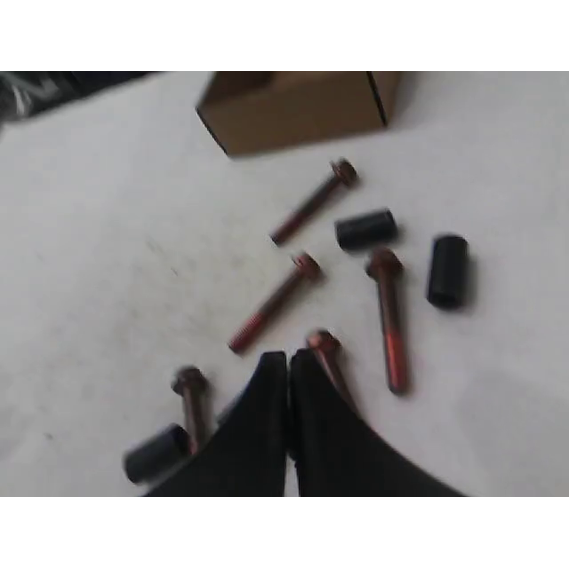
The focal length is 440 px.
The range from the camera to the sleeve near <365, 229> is 9.6 inches.
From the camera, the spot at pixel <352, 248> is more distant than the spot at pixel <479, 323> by 1.8 inches.
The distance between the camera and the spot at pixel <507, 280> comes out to 8.4 inches.
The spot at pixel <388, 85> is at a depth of 12.3 inches.
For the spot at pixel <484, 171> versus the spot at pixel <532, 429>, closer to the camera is the spot at pixel <532, 429>.
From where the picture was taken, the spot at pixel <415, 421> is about 7.5 inches away.
